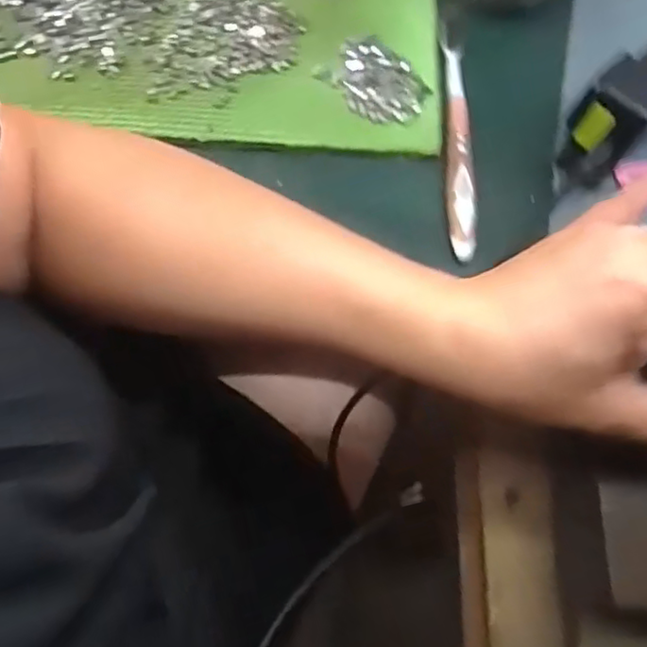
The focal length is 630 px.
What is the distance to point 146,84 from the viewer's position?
1.280 feet

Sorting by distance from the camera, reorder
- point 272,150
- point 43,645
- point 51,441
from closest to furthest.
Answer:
point 43,645 < point 51,441 < point 272,150

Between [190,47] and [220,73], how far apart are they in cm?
2.9

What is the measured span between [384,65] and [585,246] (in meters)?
0.216

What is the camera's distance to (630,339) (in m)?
0.231

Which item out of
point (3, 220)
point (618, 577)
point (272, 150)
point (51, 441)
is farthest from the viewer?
point (272, 150)

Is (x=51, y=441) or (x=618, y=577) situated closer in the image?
(x=51, y=441)

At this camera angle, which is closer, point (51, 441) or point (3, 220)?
point (51, 441)

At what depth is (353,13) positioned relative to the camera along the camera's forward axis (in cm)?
42.3

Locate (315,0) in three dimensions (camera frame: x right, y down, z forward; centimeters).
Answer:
(-0.6, -22.7, 42.6)

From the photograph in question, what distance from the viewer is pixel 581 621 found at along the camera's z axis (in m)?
0.304

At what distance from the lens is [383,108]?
39.6 centimetres

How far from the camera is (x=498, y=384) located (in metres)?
0.249

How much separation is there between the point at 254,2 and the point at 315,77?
2.94 inches

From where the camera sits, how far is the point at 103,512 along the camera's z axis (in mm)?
205

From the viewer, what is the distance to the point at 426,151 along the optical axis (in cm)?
39.2

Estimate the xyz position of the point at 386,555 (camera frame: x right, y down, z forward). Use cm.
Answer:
(10.6, 39.5, 114.1)

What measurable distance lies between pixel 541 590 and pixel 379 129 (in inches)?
10.60

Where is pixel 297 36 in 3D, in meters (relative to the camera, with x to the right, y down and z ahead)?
(-0.018, -0.195, 0.412)

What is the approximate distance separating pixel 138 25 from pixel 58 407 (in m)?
0.306

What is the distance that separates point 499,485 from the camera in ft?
1.122

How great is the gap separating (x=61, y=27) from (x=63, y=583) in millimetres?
365

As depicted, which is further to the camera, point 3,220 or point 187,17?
point 187,17
